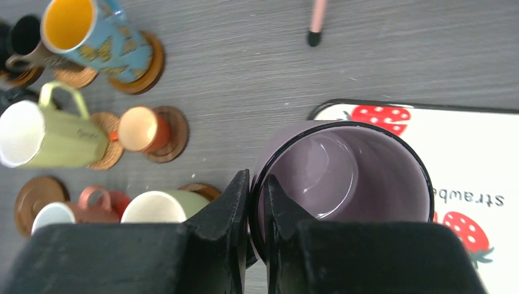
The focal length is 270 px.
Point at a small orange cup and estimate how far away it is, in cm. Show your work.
Location: (143, 134)
Edges: (120, 117), (164, 145)
Apparent span = √((164 - 120)² + (145 - 117)²) = 52 px
Real span ≈ 7.1 cm
Depth = focal length × real span / apparent span = 270 × 7.1 / 52 = 36.9 cm
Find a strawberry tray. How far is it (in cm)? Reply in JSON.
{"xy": [462, 139], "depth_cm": 31.5}
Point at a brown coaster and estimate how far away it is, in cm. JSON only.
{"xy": [134, 88], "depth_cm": 42.8}
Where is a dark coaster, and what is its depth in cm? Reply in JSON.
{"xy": [44, 191], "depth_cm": 44.7}
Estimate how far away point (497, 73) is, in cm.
31.9
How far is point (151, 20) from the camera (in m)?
0.450
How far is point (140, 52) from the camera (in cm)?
39.6
